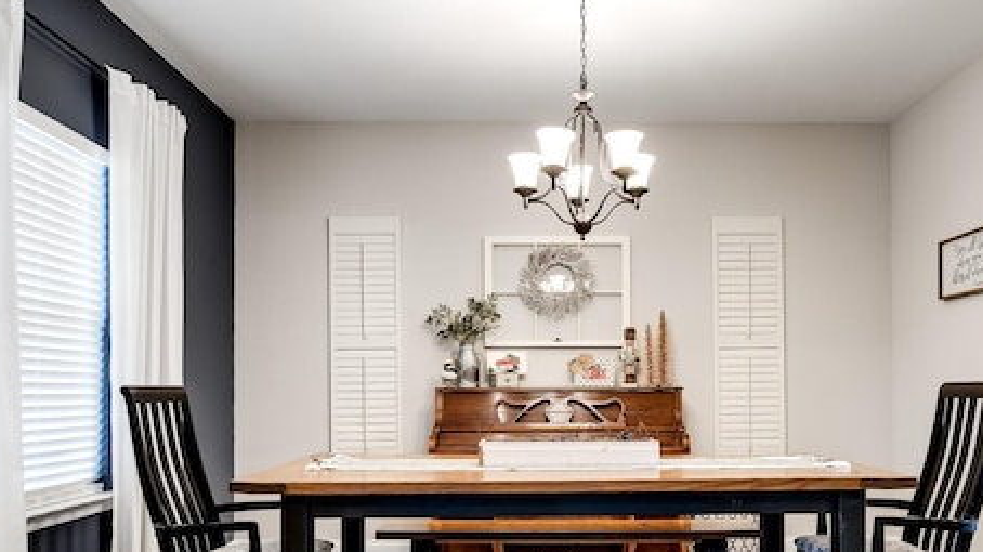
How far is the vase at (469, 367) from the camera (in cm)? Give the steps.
Edge pixels: (467, 342), (469, 387)
Actual span ≈ 27.8 cm
Span in pixels = √((469 − 467)² + (387 − 342)²) = 45 px
Focal length ≈ 810 px
Distance = focal length × actual span / span in pixels = 810 × 27.8 / 45 = 500.4 cm
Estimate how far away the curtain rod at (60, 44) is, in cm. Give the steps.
Edge pixels: (24, 18), (105, 75)
Actual span ≈ 40.0 cm
Span in pixels = √((105 − 24)² + (75 − 18)²) = 99 px
Distance = focal length × actual span / span in pixels = 810 × 40.0 / 99 = 327.3 cm
